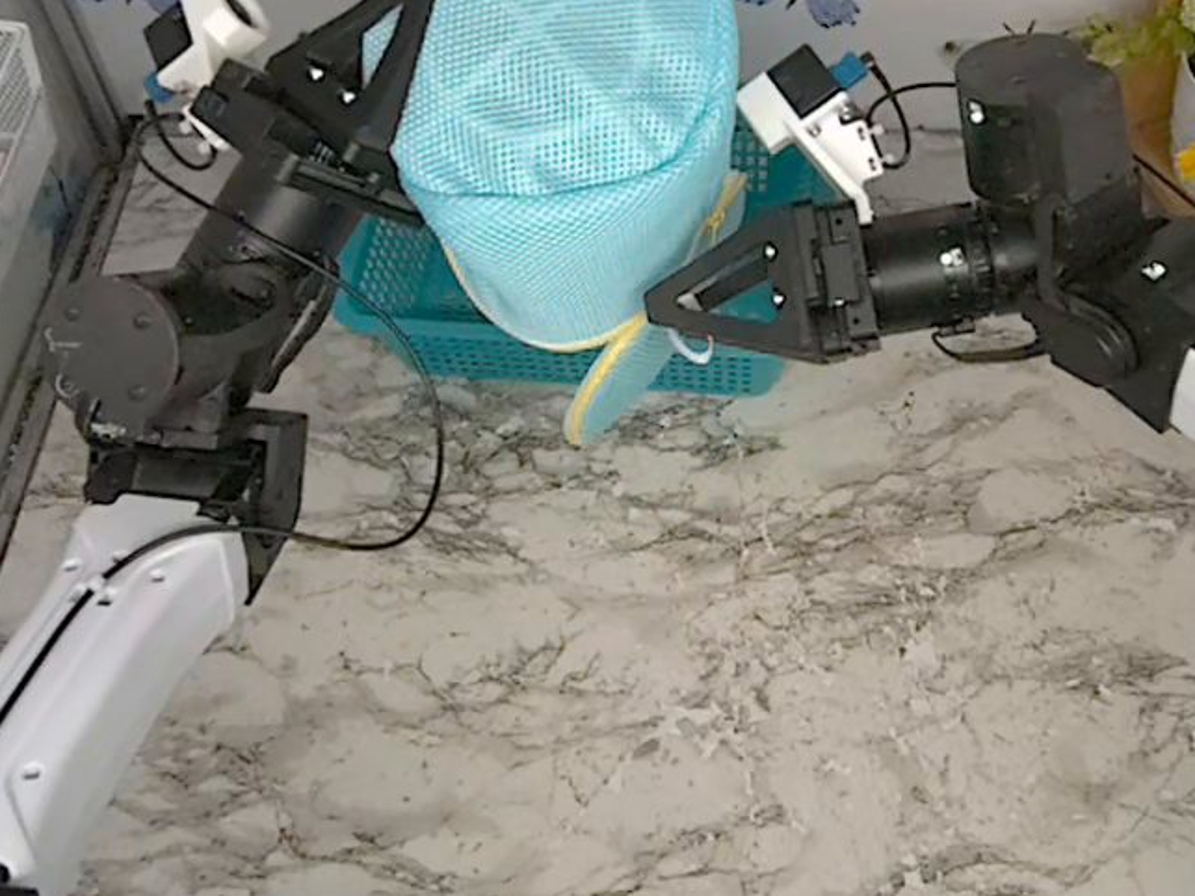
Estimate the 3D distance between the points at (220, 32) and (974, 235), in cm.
35.5
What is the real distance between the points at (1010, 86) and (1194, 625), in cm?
51.3
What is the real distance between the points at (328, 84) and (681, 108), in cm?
15.1
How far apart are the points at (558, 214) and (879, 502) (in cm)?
50.7
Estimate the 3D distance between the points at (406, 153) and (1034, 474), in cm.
59.7
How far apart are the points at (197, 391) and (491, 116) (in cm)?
16.0
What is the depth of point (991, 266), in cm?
64.1
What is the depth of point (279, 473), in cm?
60.3
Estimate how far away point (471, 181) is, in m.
0.584
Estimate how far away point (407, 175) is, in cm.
59.0
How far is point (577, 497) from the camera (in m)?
1.006
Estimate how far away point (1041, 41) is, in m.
0.620
